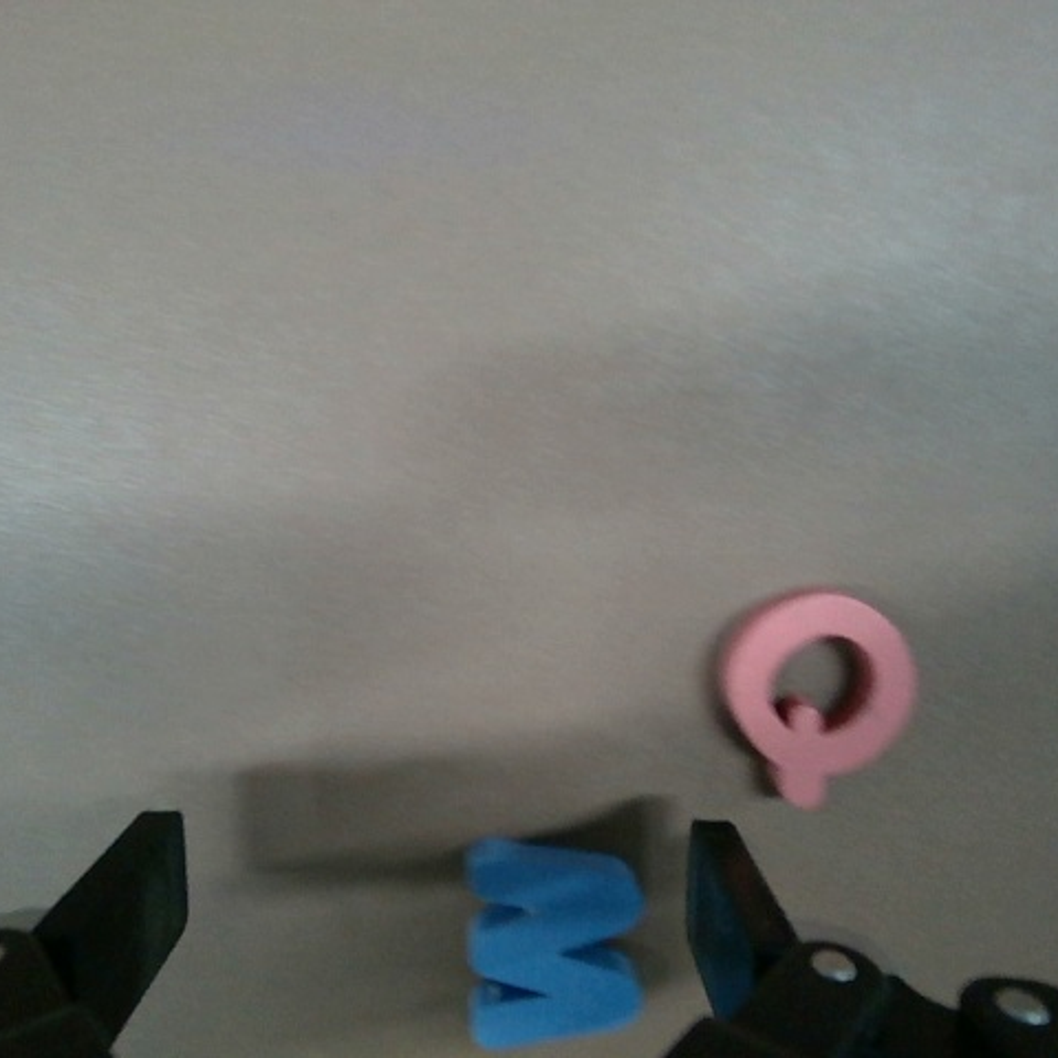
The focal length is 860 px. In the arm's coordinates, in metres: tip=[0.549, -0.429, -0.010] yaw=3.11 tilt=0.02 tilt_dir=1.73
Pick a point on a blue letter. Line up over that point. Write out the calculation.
Blue letter: pixel (549, 944)
Where the gripper would land: (438, 861)
Offset right in the picture: about 0.020 m
Offset up in the picture: about -0.011 m
Picture right, in the arm's axes = (cos(yaw), sin(yaw)) = (cos(3.11), sin(3.11)) = (-1.000, 0.032)
Picture up, in the arm's axes = (-sin(yaw), cos(yaw)) = (-0.032, -1.000)
Move = offset right * picture right + offset up * picture up = 0.020 * (-1.000, 0.032) + (-0.011) * (-0.032, -1.000) = (-0.020, 0.012) m
Goal = tip + move = (0.549, -0.429) + (-0.020, 0.012) = (0.529, -0.417) m
Length of the move = sqrt((-0.020)^2 + 0.012^2) = 0.023 m
Lined up before moving (within 0.02 m)? 0.023 >= 0.02, so no
